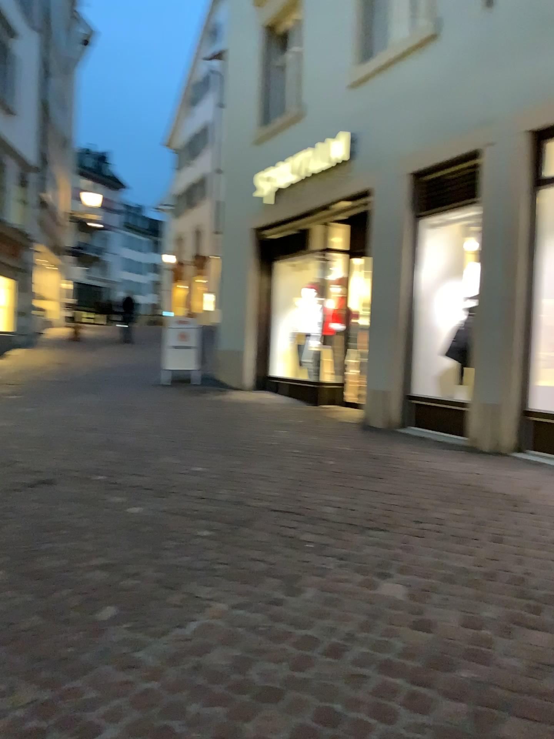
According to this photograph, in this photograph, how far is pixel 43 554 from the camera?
10.4 feet

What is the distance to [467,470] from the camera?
14.7 feet

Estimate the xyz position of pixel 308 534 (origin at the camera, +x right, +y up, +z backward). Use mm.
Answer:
(177, -931, -3305)

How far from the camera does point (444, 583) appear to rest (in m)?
2.68

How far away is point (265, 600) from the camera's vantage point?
8.55 ft

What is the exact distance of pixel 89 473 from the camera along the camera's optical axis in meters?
4.64

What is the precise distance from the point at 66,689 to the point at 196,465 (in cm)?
276

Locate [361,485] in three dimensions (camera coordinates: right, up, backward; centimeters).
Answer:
(57, -83, -414)

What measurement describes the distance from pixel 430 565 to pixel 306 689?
3.46 feet

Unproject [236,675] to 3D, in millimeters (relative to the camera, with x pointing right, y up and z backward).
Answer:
(-135, -1076, -2100)

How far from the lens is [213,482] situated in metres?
4.34

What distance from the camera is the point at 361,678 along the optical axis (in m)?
2.05

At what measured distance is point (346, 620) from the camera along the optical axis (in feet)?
7.93

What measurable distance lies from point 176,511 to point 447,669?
206 cm

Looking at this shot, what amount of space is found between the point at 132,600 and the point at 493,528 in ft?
6.22

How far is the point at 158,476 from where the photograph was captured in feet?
14.8

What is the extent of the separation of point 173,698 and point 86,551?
136 cm
